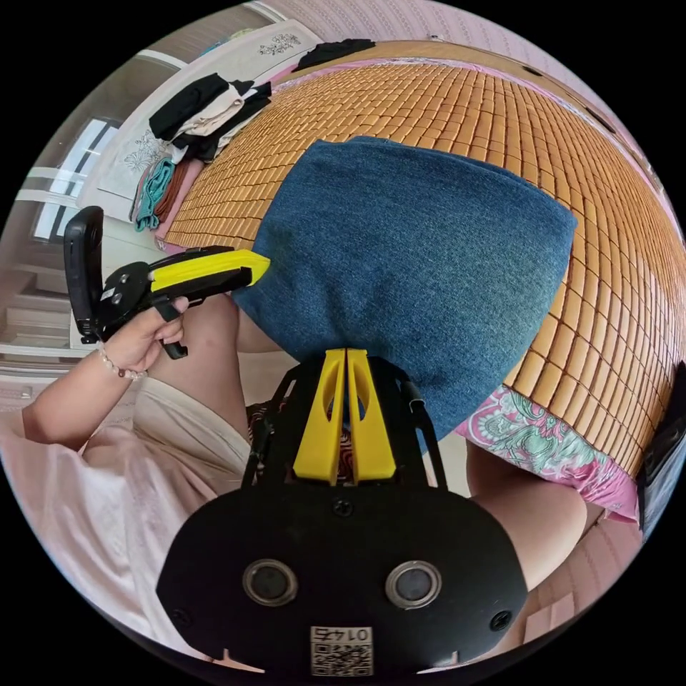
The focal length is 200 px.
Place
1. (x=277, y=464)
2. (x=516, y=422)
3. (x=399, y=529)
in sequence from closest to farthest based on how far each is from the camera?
(x=399, y=529) → (x=277, y=464) → (x=516, y=422)

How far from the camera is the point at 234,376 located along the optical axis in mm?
366

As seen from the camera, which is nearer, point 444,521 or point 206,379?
point 444,521

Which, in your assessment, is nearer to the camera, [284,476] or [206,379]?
[284,476]

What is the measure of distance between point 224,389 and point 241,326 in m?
0.21

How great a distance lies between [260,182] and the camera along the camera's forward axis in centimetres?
31.7

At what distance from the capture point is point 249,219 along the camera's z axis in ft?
1.02

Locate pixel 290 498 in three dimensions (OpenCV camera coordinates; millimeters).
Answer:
(-15, 41, 46)

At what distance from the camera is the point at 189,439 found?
228 millimetres

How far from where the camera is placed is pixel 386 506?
0.04 metres

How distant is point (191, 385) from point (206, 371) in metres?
0.04

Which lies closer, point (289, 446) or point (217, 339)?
point (289, 446)

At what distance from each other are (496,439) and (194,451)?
0.40m

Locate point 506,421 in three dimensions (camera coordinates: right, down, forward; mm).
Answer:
(178, 77, 171)

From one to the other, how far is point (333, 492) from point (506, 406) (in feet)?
0.70

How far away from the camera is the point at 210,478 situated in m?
0.20

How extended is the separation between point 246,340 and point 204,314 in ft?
0.54

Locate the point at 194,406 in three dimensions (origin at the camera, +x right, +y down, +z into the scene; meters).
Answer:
(-0.236, 0.088, 0.261)

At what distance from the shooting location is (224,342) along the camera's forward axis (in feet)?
1.25

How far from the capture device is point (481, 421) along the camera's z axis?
187 mm

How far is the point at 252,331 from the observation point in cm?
51.4

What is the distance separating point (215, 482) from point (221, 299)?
1.227 feet

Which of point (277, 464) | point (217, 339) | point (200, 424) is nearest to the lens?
point (277, 464)
